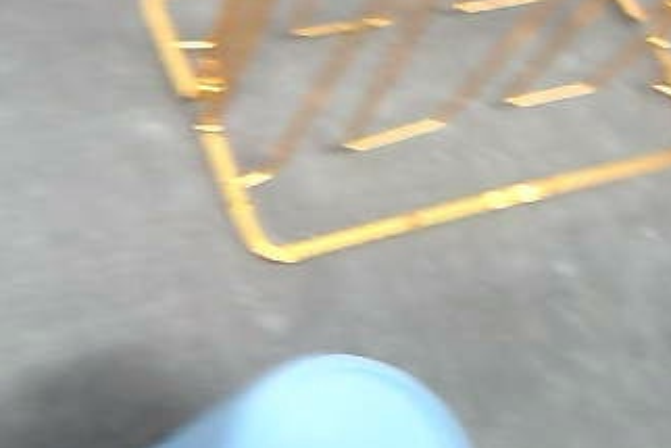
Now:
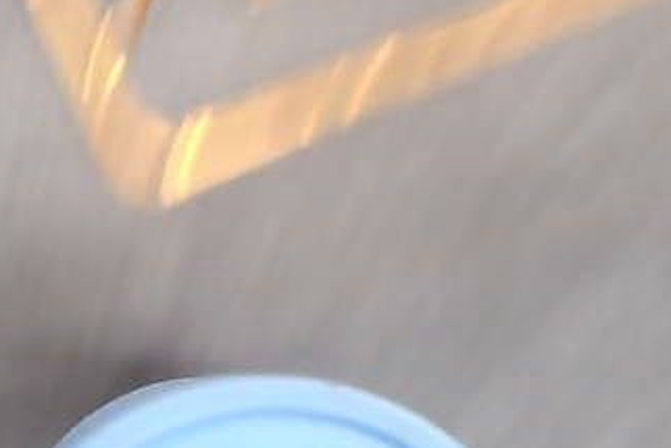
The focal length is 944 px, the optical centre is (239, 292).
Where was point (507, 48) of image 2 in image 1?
[517, 191]
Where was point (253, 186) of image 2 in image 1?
[344, 260]
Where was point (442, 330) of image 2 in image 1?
[472, 371]
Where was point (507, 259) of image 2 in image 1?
[517, 329]
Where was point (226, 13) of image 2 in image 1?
[329, 148]
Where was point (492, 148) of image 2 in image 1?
[507, 255]
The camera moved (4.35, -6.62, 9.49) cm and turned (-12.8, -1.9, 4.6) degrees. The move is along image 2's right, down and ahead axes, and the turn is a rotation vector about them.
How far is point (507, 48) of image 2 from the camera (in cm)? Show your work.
Same point in image 1: (517, 191)
Lens distortion: small
With the camera's turn undone = (517, 191) rotated by (12.8, 1.9, -4.6) degrees = (549, -59)
Disparity in y = -59 - 48 = -107 px
Pixels from centre = -59 - 292 = -351 px
Depth = (focal length * move down - pixels from centre * move ahead) / disparity = (944 * (-6.62) - (-351) * 9.49) / (-107) = (-6249.28 - (-3330.99)) / (-107) = -2918.29 / (-107) = 27.3 cm
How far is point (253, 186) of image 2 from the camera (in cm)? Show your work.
Same point in image 1: (344, 260)
Lens distortion: small
With the camera's turn undone = (344, 260) rotated by (12.8, 1.9, -4.6) degrees = (368, 33)
Disparity in y = 33 - 186 = -153 px
Pixels from centre = 33 - 292 = -259 px
Depth = (focal length * move down - pixels from centre * move ahead) / disparity = (944 * (-6.62) - (-259) * 9.49) / (-153) = (-6249.28 - (-2457.91)) / (-153) = -3791.37 / (-153) = 24.8 cm
